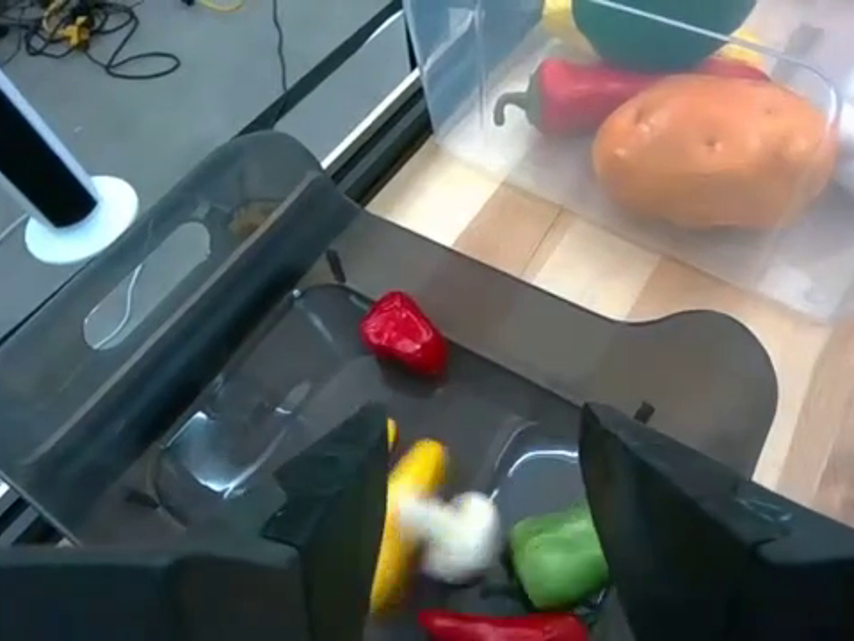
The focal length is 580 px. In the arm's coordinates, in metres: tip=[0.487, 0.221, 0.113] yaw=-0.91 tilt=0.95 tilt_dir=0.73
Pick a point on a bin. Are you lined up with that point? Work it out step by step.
Bin: pixel (217, 303)
Spot straight below the gripper: (495, 550)
Gap right in the image ≈ -0.106 m
Gap up in the image ≈ 0.093 m
Image right, in the arm's axes = (cos(yaw), sin(yaw)) = (cos(-0.91), sin(-0.91)) = (0.614, -0.790)
Image up, in the arm's axes = (-sin(yaw), cos(yaw)) = (0.790, 0.614)
Move = gap right × image right + gap up × image up = -0.106 × (0.614, -0.790) + 0.093 × (0.790, 0.614) = (0.008, 0.141) m
Target = tip + move = (0.487, 0.221) + (0.008, 0.141) = (0.495, 0.362) m
Length of the move = √(0.008² + 0.141²) = 0.141 m
Lined up (within 0.02 m)? 0.141 ≥ 0.02, so no
